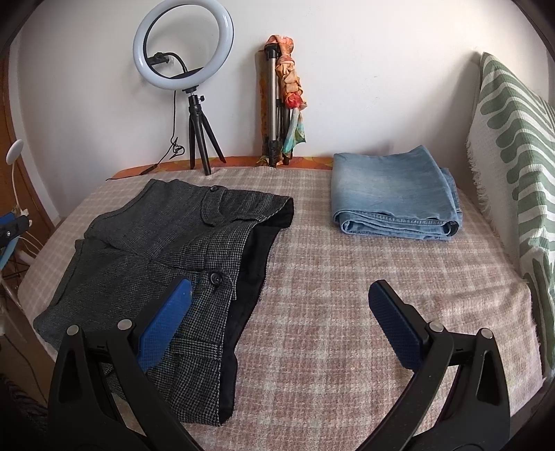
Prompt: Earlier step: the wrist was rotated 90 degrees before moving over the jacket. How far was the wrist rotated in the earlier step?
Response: 90 degrees

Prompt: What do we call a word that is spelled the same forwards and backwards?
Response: It is called a palindrome.

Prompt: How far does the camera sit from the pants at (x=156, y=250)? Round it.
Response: 0.28 metres.

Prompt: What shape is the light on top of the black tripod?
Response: A round ring

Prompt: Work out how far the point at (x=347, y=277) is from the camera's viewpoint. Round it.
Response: 0.26 metres.

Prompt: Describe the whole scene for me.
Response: A dark checked jacket lies spread on a bed or similar flat surface with a beige checked cover, and a folded pair of blue denim sits further back. Behind them, a ring light on a black tripod and a bundle of poles with colourful cloth stand against a white wall. Black gripper parts with blue pads show at the bottom of the view.

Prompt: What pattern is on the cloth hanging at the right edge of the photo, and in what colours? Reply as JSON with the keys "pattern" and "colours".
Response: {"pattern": "stripes", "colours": ["green", "white"]}

